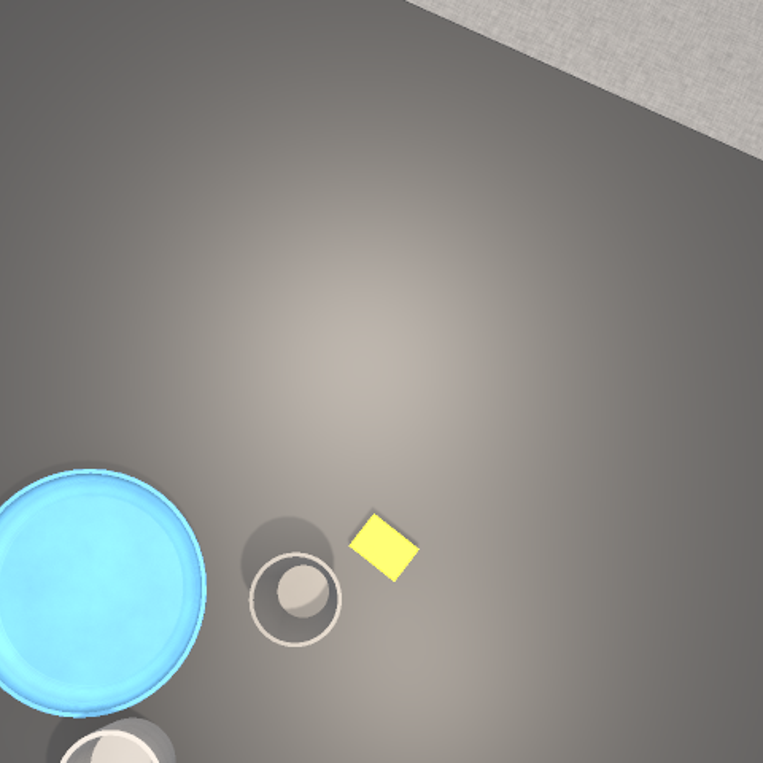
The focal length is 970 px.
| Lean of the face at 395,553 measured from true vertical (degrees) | 90° |
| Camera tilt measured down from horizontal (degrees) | 82° |
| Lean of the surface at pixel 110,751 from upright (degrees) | 90° |
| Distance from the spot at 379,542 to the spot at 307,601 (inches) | 3.0 inches |
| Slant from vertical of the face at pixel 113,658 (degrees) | 90° |
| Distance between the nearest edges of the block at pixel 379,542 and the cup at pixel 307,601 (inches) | 1.1 inches |
